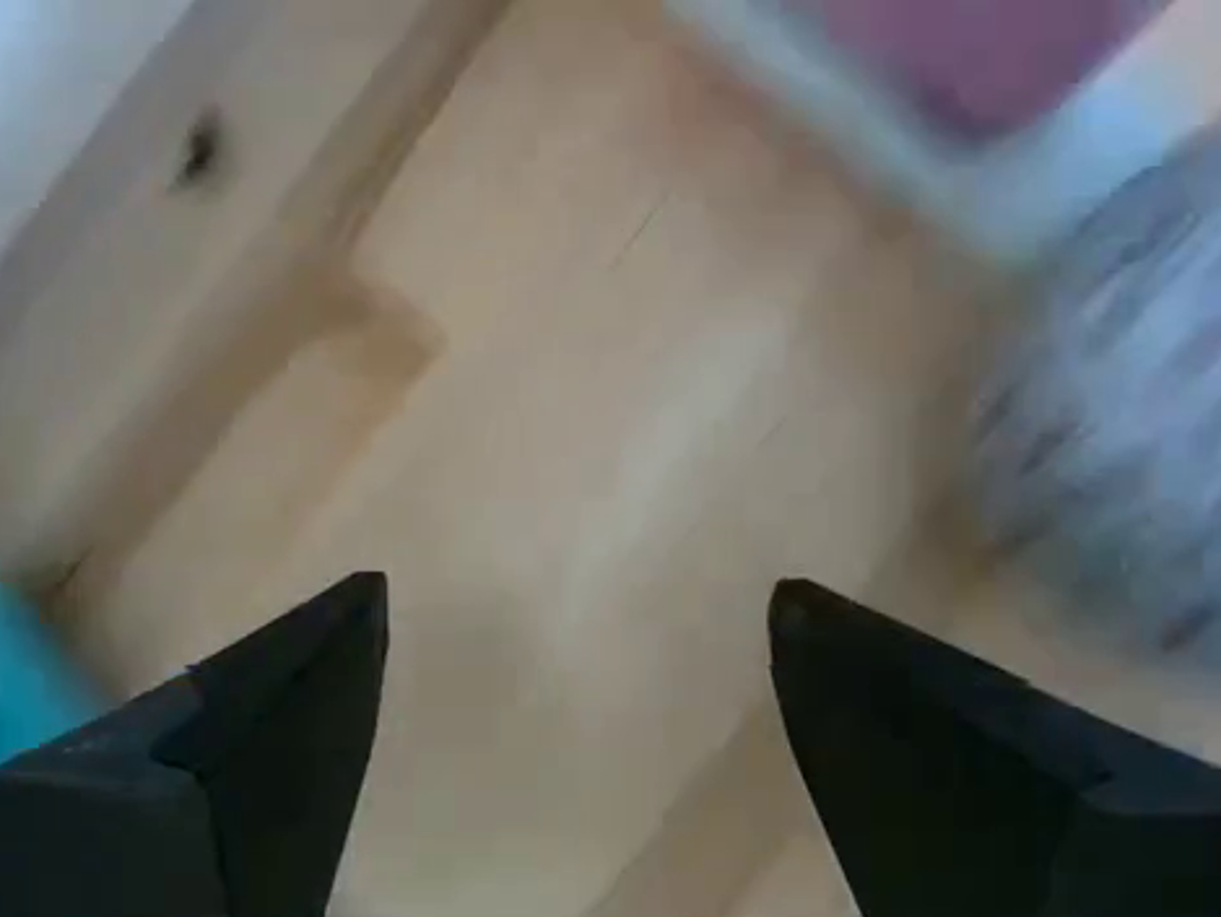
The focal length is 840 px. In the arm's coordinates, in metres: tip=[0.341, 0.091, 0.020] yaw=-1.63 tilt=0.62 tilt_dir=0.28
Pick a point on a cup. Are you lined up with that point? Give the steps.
Cup: pixel (1188, 445)
Going straight down, the gripper lands at: (604, 632)
Offset right in the picture ≈ 0.081 m
Offset up in the picture ≈ 0.024 m
Picture right, in the arm's axes = (cos(yaw), sin(yaw)) = (cos(-1.63), sin(-1.63)) = (-0.059, -0.998)
Picture up, in the arm's axes = (-sin(yaw), cos(yaw)) = (0.998, -0.059)
Move = offset right * picture right + offset up * picture up = 0.081 * (-0.059, -0.998) + 0.024 * (0.998, -0.059) = (0.019, -0.082) m
Target = tip + move = (0.341, 0.091) + (0.019, -0.082) = (0.360, 0.009) m
Distance to move = sqrt(0.019^2 + (-0.082)^2) = 0.084 m
Lined up (within 0.02 m)? 0.084 >= 0.02, so no
